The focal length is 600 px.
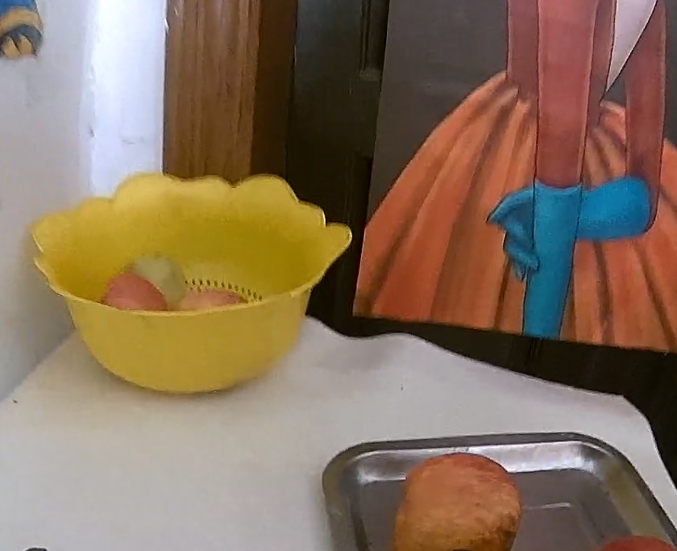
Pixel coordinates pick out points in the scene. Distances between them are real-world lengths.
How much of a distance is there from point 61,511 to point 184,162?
31.5 cm

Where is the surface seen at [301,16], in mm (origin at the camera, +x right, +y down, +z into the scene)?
(-33, -309, 662)

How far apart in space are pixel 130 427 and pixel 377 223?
0.47 m

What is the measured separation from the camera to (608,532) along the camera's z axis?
1.006 feet

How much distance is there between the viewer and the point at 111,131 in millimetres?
496

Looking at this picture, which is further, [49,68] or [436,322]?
[436,322]

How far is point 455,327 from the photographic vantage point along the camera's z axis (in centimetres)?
81.9

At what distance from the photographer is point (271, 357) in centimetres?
40.8

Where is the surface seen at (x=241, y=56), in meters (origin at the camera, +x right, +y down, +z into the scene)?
(-0.073, -0.185, 0.471)

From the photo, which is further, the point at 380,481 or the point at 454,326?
the point at 454,326

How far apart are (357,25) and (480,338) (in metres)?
0.45

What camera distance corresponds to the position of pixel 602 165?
75.6 centimetres

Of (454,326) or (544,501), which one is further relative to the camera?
(454,326)

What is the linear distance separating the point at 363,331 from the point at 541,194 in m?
0.31

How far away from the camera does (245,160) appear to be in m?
0.50

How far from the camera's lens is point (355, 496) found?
31.7cm

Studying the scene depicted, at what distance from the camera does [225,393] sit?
408 millimetres
